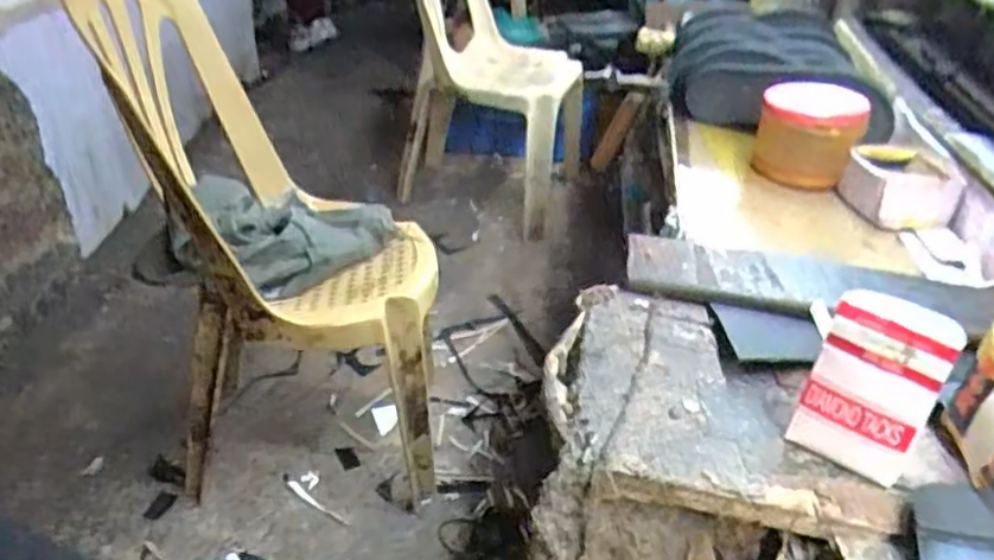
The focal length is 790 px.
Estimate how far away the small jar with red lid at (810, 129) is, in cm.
95.6
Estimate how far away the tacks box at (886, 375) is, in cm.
52.1
